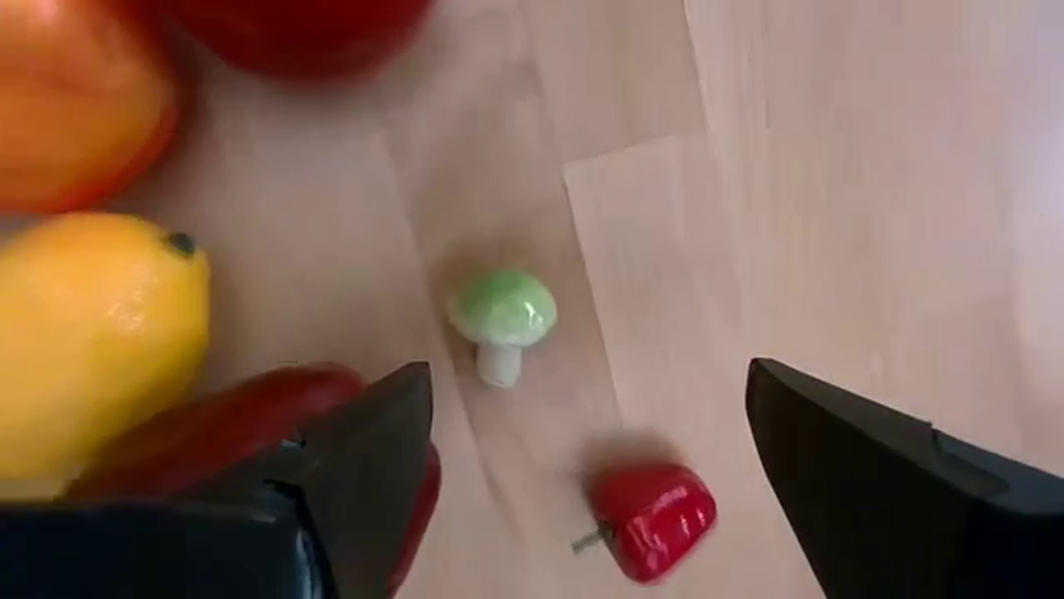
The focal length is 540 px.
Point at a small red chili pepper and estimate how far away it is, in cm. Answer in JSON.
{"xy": [652, 499], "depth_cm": 16.6}
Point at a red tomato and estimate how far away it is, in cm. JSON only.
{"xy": [308, 39], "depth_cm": 10.9}
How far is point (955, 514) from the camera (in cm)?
6.0
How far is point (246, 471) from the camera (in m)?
0.064
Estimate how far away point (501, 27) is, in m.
0.161
